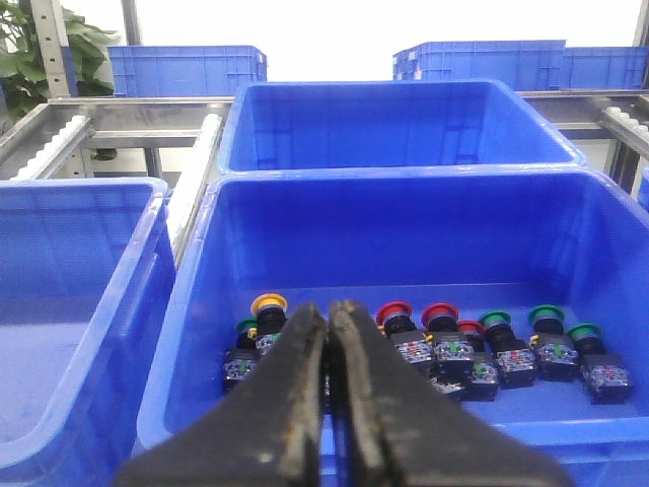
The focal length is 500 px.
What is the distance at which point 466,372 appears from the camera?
471 mm

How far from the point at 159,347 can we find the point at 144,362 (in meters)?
0.10

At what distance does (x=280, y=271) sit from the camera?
60.6 centimetres

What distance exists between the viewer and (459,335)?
0.49 metres

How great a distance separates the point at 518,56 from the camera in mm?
1515

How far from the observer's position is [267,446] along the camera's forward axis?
61 millimetres

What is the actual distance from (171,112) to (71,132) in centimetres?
21.9

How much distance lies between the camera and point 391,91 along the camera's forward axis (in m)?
0.82

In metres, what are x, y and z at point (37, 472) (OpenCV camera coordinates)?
(-0.167, 0.145, 0.289)

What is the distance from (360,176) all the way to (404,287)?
0.17m

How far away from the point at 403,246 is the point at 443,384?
171 millimetres

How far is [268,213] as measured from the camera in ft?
1.83

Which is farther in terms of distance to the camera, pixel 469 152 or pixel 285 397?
pixel 469 152

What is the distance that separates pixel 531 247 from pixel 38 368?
0.56 metres

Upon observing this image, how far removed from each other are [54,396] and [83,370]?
0.02 metres

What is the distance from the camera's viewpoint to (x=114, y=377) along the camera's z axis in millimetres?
373

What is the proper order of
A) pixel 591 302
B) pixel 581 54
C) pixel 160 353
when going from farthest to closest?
pixel 581 54 → pixel 591 302 → pixel 160 353

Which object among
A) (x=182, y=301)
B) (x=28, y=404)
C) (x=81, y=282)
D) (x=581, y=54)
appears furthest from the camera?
(x=581, y=54)

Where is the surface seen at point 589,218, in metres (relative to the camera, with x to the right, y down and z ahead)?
(0.290, -0.002, 0.551)

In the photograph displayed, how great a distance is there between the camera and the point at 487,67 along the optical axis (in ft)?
5.00

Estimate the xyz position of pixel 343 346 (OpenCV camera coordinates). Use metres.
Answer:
(0.003, 0.024, 0.097)

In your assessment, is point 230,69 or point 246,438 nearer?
point 246,438

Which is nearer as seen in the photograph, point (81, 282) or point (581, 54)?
point (81, 282)
